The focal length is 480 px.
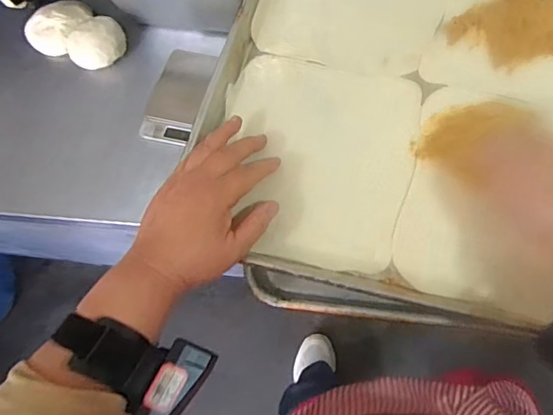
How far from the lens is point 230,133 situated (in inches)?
17.60

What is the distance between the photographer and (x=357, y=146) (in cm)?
45.4

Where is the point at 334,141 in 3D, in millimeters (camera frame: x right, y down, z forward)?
(58, -65, 459)

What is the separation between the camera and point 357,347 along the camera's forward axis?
1202 millimetres

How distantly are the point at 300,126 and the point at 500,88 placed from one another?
0.658ft

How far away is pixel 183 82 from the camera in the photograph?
2.119 ft

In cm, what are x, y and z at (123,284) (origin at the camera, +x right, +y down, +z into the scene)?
(-10.5, 5.2, 39.5)

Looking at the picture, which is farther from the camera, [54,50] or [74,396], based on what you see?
[54,50]

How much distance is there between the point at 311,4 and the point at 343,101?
0.120 meters

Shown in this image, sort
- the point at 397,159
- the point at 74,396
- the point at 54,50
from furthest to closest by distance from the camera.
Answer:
the point at 54,50 > the point at 397,159 > the point at 74,396

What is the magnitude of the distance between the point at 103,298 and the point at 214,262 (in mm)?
77

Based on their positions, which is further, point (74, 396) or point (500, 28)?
point (500, 28)

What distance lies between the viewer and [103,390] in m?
0.372

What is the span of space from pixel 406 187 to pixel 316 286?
0.128 metres

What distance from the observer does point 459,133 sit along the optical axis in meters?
0.402

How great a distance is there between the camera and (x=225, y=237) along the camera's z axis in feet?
1.318

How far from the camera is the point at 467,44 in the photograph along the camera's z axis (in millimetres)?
445

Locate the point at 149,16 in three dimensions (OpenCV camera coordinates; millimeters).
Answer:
(-169, -267, 684)

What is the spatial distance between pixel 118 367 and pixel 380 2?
1.308 feet

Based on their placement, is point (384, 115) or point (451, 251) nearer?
point (451, 251)

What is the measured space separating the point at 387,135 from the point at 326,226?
0.105 m

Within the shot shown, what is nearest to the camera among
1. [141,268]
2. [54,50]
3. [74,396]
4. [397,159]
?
[74,396]

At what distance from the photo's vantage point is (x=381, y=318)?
1.359 ft
